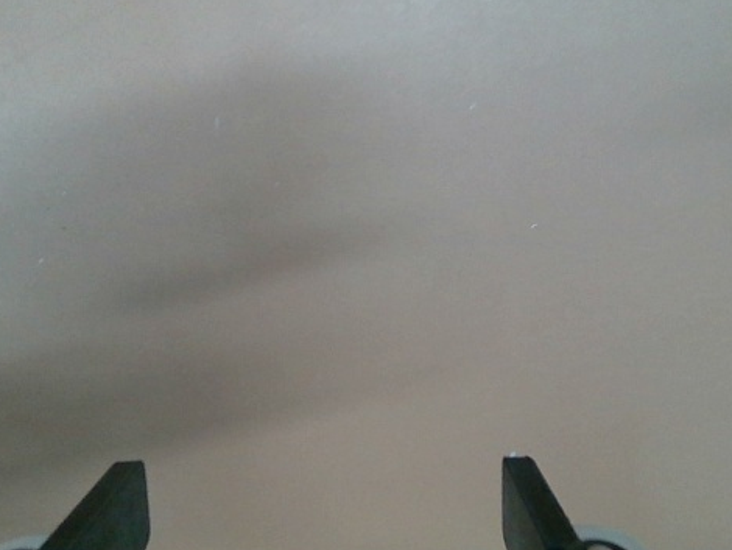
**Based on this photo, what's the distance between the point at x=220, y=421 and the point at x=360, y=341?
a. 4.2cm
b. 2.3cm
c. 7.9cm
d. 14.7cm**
d.

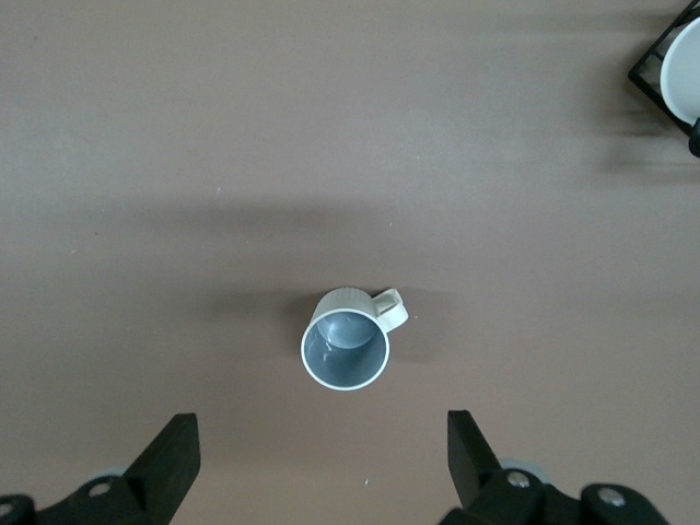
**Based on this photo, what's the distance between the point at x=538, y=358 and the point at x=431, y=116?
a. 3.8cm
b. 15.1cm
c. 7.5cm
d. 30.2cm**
d.

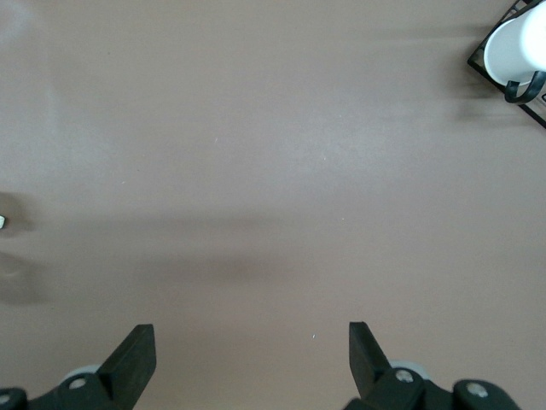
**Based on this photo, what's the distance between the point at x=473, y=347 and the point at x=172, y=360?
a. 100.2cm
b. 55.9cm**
b.

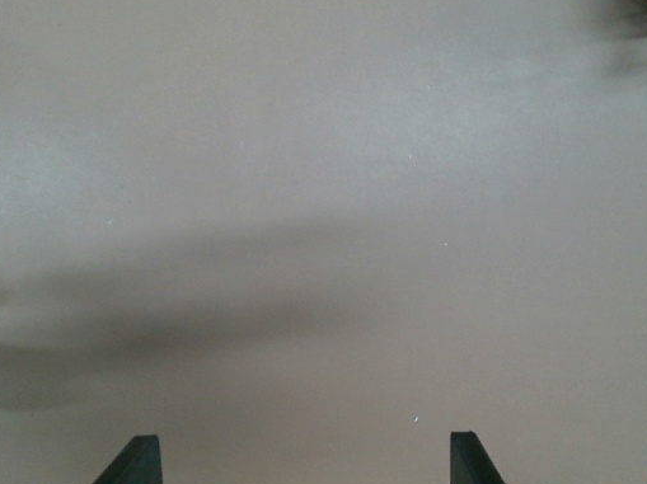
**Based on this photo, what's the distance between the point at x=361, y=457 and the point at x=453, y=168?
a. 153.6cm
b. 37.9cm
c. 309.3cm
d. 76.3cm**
b.

